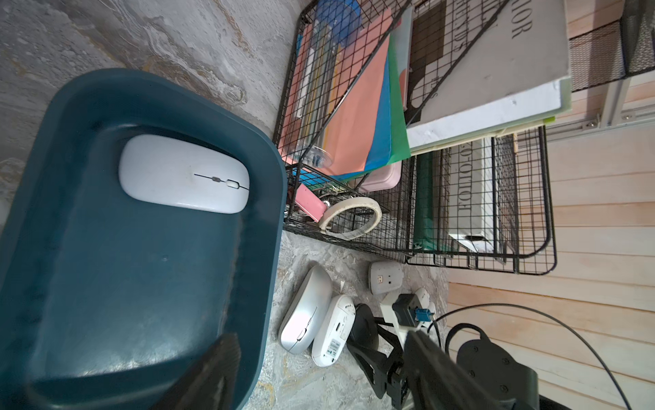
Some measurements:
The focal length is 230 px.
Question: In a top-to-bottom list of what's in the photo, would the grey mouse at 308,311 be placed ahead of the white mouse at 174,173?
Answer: no

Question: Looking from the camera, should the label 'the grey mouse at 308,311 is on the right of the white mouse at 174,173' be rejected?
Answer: no

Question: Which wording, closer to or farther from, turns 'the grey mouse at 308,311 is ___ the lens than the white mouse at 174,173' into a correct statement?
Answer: farther from

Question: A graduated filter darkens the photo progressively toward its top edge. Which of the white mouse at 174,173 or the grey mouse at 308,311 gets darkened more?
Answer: the white mouse

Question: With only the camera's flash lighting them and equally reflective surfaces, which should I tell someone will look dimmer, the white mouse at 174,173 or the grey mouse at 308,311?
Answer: the grey mouse

